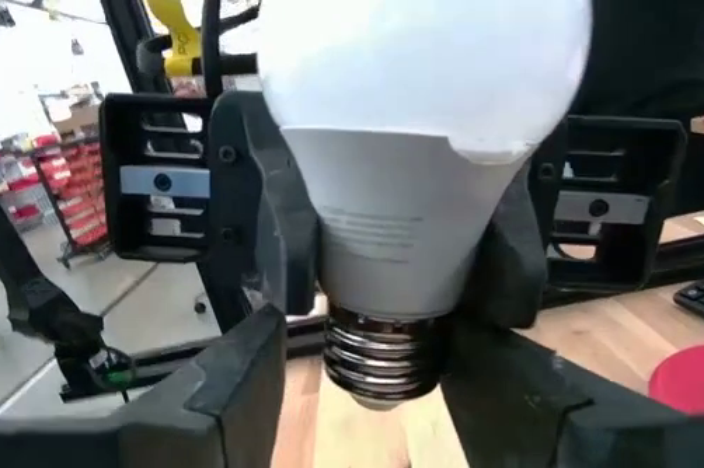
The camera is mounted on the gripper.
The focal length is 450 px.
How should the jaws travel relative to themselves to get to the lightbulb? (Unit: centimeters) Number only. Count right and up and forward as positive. (0.5, 5.5, -2.3)
